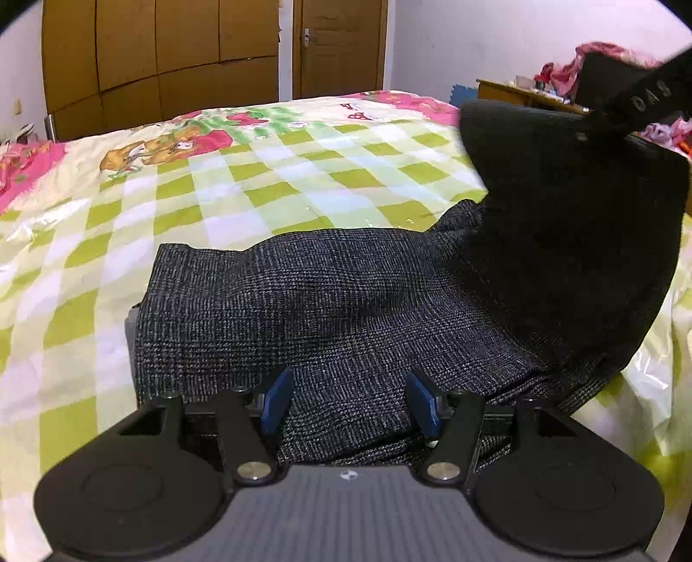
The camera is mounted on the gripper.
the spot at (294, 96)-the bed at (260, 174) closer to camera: the bed at (260, 174)
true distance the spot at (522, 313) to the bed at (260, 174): 36.4 cm
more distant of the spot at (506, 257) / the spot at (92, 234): the spot at (92, 234)
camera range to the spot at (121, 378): 16.2 cm
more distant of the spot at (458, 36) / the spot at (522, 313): the spot at (458, 36)
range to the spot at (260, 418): 9.0 cm
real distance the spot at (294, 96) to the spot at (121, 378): 289.4 cm
